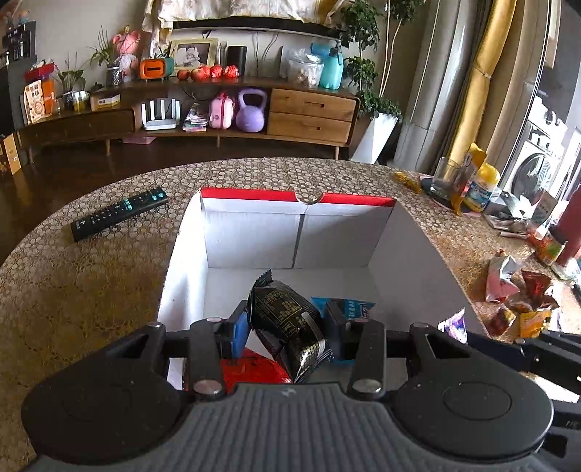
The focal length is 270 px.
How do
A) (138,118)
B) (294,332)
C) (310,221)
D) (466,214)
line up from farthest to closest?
(138,118) → (466,214) → (310,221) → (294,332)

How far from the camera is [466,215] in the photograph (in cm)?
50.4

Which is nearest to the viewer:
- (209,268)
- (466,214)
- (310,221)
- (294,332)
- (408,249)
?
(294,332)

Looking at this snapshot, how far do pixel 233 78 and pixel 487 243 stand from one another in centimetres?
155.3

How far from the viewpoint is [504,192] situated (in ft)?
1.752

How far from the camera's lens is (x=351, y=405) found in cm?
5.2

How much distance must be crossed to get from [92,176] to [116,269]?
1442 mm

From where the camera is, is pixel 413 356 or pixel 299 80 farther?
pixel 299 80

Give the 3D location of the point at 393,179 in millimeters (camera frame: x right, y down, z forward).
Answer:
(233, -140, 565)

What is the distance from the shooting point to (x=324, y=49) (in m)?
1.364

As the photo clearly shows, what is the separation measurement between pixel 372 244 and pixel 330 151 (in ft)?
4.875

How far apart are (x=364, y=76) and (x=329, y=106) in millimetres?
345

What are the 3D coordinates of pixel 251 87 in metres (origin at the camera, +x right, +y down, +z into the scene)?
(-0.213, -0.884, 1.371)

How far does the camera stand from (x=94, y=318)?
8.97 inches

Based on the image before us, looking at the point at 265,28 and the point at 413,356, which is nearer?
the point at 413,356

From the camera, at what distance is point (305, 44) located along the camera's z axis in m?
1.414

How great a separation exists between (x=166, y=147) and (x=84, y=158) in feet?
2.064

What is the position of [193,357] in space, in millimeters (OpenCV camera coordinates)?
(-28, 34, 73)

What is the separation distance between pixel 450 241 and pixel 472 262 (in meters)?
0.056

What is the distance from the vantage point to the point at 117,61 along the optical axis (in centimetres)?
121.0

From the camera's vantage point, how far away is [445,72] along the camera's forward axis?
1174 mm

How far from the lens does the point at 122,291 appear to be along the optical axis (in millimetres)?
261

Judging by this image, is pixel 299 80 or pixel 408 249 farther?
pixel 299 80
